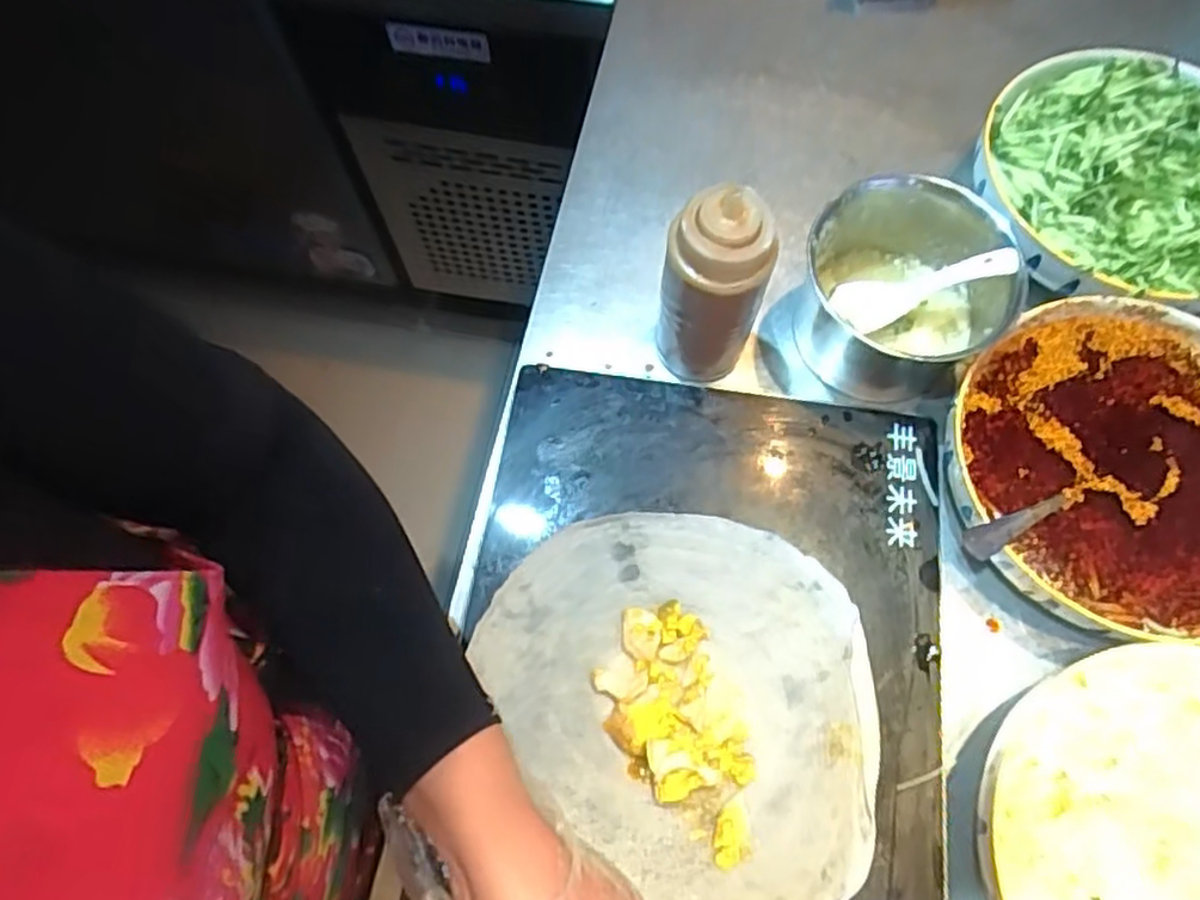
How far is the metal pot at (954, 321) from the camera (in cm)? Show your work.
Edges: (799, 291), (1026, 291)
True span ≈ 16.1 cm
Span in the image = 1026 - 799 = 227 px
Focal length ≈ 780 px
Distance = focal length × true span / span in the image = 780 × 16.1 / 227 = 55.3 cm
